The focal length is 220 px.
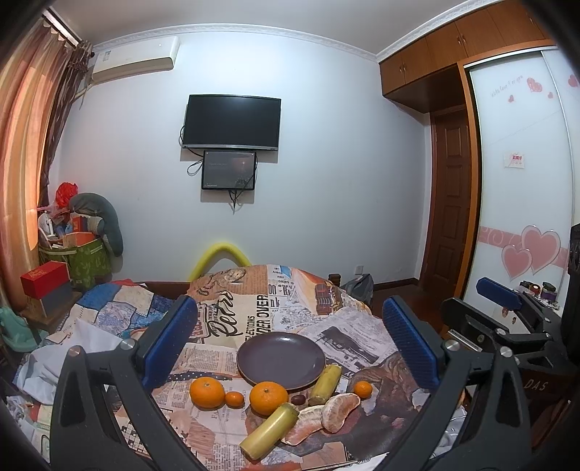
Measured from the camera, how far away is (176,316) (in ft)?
0.294

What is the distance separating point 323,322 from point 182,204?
1.384m

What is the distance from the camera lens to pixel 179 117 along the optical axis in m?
1.402

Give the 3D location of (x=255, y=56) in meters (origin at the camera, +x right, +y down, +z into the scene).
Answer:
(-0.305, -1.513, 1.443)

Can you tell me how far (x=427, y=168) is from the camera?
6.903 feet

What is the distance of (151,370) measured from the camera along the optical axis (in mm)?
61

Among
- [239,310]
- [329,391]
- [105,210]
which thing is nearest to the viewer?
[329,391]

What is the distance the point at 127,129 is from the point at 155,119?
0.266m

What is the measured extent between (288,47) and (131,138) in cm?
156.5

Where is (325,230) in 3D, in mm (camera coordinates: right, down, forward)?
(297, -25, 1900)

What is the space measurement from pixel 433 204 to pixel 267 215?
1771mm

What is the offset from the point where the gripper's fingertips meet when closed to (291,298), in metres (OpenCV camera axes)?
(0.004, 0.206, 0.673)

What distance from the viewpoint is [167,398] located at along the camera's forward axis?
0.272 metres

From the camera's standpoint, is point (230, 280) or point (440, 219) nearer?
point (230, 280)

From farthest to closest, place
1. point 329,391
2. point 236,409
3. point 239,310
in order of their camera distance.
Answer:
point 239,310
point 329,391
point 236,409

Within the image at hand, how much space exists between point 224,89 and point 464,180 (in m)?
2.302

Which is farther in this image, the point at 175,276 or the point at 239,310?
the point at 175,276

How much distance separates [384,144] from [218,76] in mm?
1629

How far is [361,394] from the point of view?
31.5cm

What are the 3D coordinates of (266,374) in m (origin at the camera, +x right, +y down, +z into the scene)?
(-0.049, 0.288, 0.391)

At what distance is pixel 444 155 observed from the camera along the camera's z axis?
184.4cm

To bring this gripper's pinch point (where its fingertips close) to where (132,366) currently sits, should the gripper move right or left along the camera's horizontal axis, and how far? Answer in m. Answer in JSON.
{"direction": "left", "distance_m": 0.056}

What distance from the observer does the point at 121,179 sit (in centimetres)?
134.8

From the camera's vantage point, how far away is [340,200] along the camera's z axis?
1890 millimetres

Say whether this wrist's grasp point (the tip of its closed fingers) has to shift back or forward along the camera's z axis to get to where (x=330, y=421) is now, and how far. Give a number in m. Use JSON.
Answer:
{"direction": "forward", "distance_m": 0.116}

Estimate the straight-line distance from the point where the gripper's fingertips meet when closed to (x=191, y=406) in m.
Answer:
0.346

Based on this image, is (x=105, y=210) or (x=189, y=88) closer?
(x=105, y=210)
